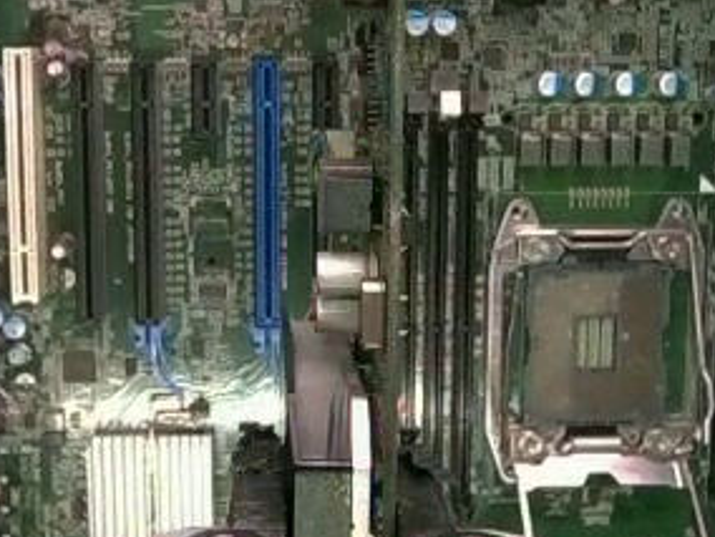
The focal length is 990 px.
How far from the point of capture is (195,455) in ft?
1.17

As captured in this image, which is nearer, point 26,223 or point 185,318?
point 26,223

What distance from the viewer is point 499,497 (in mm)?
369

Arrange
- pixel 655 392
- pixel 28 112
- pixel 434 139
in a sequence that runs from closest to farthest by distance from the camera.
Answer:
pixel 28 112 → pixel 434 139 → pixel 655 392

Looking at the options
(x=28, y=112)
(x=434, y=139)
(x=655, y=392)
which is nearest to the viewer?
(x=28, y=112)

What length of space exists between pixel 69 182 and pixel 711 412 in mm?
237

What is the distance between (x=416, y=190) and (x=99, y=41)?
11.9 centimetres

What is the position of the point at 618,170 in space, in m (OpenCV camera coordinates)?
(0.090, -0.035, 0.349)

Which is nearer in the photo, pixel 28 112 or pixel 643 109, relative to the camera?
pixel 28 112

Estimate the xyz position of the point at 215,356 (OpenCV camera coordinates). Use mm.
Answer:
(-50, 30, 350)

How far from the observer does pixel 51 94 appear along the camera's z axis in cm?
32.5

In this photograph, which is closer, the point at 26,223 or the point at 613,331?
the point at 26,223

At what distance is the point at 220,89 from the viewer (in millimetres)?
331

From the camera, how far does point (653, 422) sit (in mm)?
367

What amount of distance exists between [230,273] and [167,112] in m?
0.06

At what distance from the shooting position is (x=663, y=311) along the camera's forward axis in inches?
14.15

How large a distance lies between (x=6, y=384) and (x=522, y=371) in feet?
0.60

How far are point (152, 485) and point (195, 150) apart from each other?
12.0cm

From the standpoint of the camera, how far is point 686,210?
13.92 inches

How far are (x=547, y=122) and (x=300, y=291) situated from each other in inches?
4.05

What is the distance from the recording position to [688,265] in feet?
1.17

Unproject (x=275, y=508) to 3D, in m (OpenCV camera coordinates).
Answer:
(-0.011, 0.030, 0.129)

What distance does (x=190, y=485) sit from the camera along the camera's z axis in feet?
1.17
